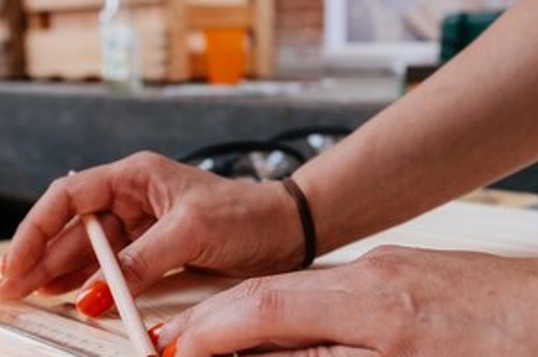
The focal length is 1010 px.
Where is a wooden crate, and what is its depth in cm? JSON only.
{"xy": [152, 11], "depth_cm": 170.0}
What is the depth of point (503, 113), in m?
0.811
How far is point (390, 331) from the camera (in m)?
0.667
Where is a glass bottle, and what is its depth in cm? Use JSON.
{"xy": [118, 34], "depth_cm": 164.8}
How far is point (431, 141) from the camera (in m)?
0.813
